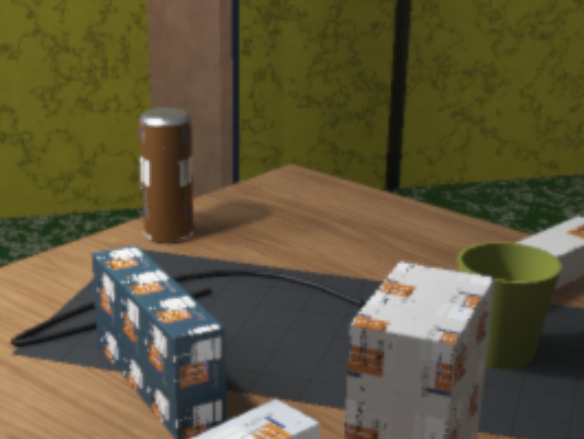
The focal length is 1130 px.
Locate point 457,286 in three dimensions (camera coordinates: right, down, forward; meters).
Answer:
(0.101, 0.041, 0.695)

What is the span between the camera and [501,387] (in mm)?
927

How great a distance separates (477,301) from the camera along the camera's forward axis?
67.5 centimetres

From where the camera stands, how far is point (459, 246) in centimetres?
120.4

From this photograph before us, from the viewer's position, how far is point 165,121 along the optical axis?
1148 millimetres

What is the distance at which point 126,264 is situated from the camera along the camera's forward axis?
36.50 inches

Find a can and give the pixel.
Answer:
[167, 174]

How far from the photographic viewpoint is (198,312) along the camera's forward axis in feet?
2.776

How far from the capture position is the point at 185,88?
9.360 ft

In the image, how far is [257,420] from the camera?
0.803 metres
